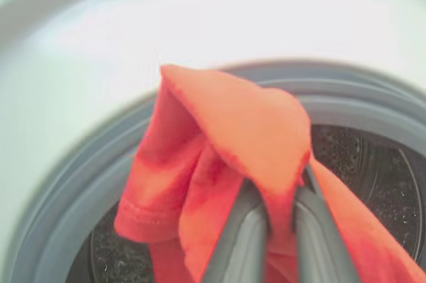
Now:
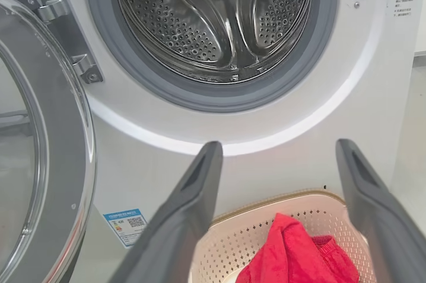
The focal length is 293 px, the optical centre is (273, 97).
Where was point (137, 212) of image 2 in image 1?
out of view
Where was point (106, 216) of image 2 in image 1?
out of view
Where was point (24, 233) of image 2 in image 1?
out of view
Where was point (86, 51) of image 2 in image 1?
out of view
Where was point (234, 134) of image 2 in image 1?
out of view
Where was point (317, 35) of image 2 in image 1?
out of view
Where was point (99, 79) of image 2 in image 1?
out of view
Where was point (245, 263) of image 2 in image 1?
out of view
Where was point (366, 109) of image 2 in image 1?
out of view
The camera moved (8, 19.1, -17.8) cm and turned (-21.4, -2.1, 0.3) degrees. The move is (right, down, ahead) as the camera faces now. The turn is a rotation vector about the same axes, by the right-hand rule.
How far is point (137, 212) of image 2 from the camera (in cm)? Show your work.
Match in image 1: out of view, so can't triangulate
Estimated depth ≈ 51.5 cm
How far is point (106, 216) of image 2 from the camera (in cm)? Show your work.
Match in image 1: out of view, so can't triangulate
Estimated depth ≈ 50.8 cm
